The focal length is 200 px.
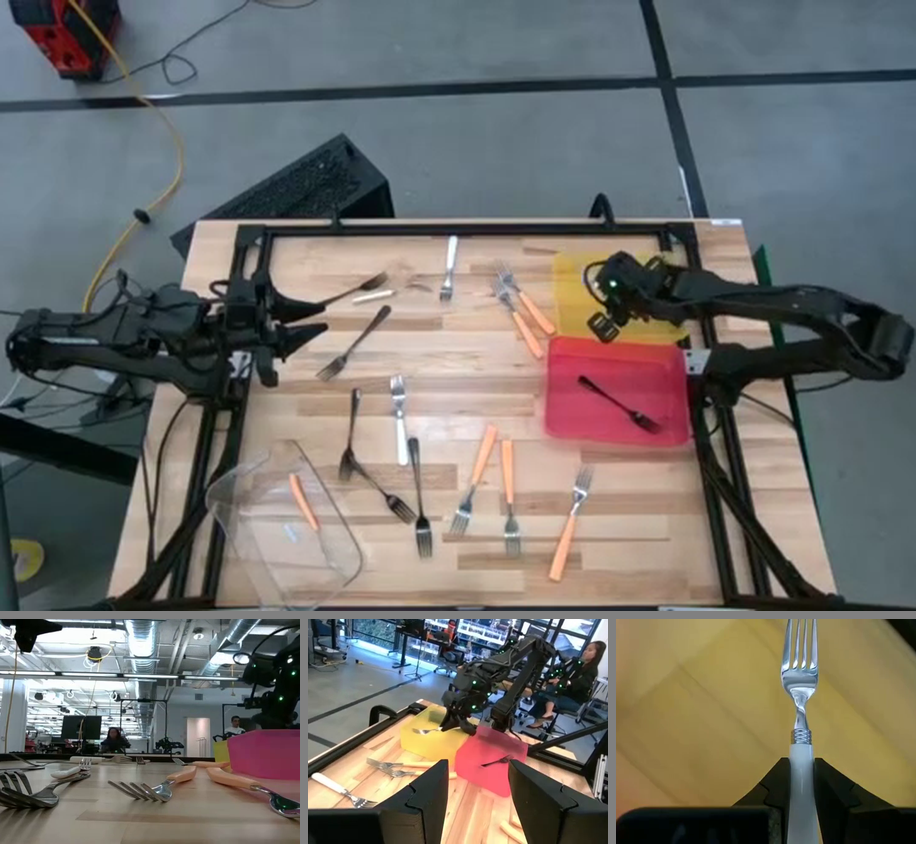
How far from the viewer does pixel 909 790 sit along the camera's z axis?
0.17 m

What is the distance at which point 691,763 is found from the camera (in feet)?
0.47

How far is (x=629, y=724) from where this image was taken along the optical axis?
14.3 cm

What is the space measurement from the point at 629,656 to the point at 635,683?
0.02 m

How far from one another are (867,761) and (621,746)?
0.18 meters

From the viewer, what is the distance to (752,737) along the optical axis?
0.15 meters

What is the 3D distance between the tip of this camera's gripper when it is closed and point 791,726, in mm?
58

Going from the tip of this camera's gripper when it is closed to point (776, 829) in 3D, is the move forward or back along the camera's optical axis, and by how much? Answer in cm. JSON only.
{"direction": "back", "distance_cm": 6.0}

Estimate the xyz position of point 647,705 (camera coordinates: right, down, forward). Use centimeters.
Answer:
(-8.2, -1.8, 14.6)

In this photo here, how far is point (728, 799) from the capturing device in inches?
5.69

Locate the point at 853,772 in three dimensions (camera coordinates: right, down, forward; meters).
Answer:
(0.073, 0.034, 0.163)

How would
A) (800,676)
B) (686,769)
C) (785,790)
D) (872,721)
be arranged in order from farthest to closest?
(872,721), (686,769), (800,676), (785,790)

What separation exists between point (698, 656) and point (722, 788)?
101mm

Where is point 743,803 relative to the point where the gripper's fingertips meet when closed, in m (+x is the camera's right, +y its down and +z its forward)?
(-0.025, 0.003, -0.046)

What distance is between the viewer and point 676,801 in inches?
5.49

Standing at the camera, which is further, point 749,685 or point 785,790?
point 749,685

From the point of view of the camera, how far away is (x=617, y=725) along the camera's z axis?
14.2 centimetres

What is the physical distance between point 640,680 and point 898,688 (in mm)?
215

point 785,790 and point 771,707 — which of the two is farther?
point 771,707

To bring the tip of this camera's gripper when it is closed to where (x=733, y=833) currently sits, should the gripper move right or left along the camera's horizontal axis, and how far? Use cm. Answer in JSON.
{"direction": "left", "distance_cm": 2.4}

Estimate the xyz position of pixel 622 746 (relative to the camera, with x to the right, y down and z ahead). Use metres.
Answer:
(-0.095, 0.010, 0.140)

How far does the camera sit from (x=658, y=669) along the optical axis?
15.2cm

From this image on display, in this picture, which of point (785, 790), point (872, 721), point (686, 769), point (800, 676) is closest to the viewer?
point (785, 790)

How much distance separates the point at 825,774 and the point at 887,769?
0.12 m

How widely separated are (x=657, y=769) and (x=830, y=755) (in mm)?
127

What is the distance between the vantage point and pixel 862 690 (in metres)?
0.17

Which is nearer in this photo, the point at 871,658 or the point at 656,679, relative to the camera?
the point at 656,679
